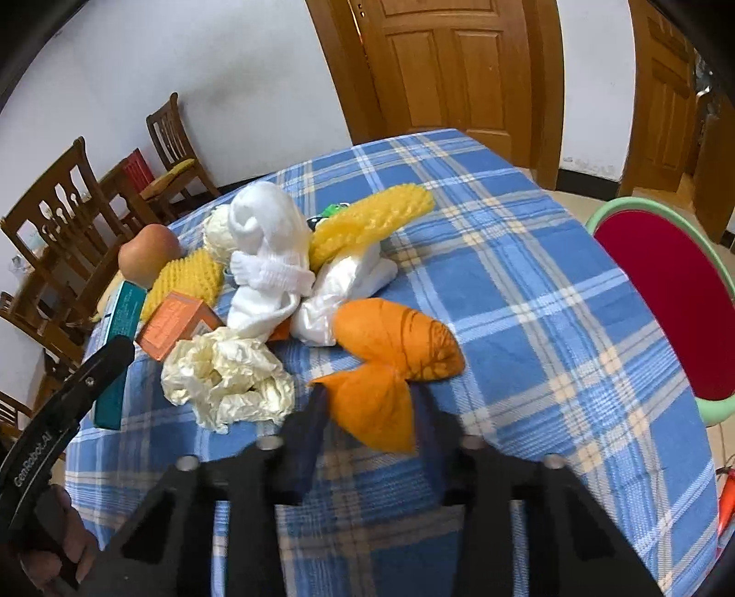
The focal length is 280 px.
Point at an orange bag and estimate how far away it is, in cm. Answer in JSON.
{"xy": [399, 343], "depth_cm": 11.8}
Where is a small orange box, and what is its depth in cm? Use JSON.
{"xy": [179, 318], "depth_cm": 13.3}
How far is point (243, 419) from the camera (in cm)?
11.4
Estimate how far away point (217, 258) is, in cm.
17.1
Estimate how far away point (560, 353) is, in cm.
12.0
